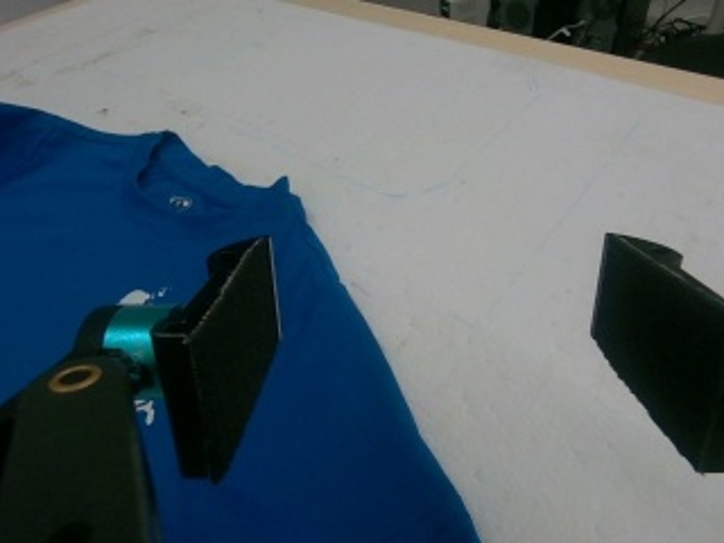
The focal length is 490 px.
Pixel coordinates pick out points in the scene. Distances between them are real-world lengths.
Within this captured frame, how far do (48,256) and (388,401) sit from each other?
0.222 metres

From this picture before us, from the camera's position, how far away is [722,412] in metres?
0.072

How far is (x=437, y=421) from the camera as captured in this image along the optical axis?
0.194 meters

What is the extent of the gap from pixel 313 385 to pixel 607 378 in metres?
0.121

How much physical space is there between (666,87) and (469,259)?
22.6cm

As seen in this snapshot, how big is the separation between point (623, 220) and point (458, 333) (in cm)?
11.7

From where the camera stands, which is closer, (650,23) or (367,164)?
(367,164)

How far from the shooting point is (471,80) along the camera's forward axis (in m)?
0.379

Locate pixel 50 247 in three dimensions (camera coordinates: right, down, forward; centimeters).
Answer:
(-18.2, -1.4, 29.7)

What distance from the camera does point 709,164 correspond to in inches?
10.95

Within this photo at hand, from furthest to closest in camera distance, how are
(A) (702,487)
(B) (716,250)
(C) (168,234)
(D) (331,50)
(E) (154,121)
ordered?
1. (D) (331,50)
2. (E) (154,121)
3. (C) (168,234)
4. (B) (716,250)
5. (A) (702,487)

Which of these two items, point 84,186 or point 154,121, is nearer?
point 84,186

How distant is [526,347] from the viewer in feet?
0.694

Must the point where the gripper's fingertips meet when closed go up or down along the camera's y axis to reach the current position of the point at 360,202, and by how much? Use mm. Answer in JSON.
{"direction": "up", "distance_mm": 47}

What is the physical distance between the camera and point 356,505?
17.4 cm

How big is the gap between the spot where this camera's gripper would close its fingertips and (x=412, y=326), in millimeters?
118

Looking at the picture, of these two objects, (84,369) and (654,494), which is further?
(654,494)

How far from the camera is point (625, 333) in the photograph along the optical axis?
0.310ft

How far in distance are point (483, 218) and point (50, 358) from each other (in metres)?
0.228

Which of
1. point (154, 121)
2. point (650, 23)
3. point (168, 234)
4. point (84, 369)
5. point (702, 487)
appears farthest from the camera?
point (650, 23)

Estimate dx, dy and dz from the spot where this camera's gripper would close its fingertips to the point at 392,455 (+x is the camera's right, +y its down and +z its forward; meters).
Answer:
(-0.003, 0.062, 0.070)

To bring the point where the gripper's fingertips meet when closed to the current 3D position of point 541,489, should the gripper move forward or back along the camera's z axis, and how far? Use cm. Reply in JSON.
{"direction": "forward", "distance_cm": 6.0}

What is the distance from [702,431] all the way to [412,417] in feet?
0.422

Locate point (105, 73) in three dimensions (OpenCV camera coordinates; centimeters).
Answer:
(-24.3, -18.8, 47.6)

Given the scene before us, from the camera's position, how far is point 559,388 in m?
0.196

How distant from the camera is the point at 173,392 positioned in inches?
2.91

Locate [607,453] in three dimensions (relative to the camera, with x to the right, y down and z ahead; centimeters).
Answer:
(9.1, 6.7, 17.7)
